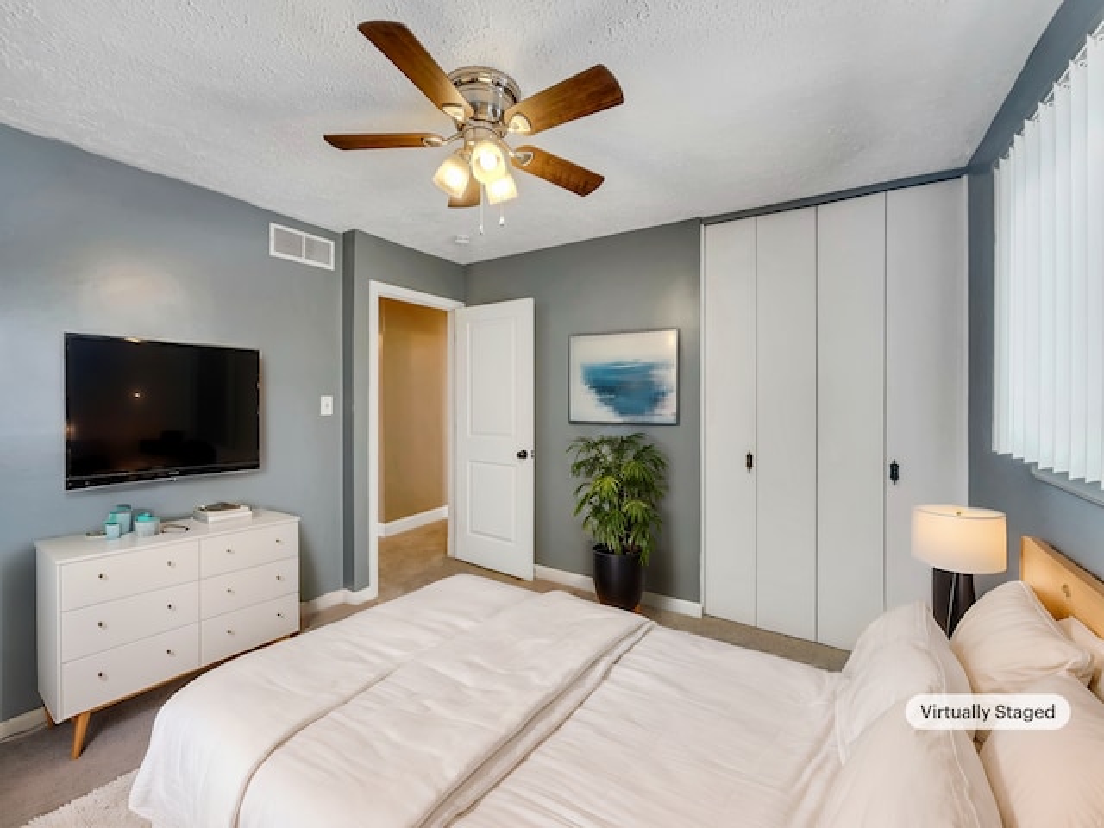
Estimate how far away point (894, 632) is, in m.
1.38
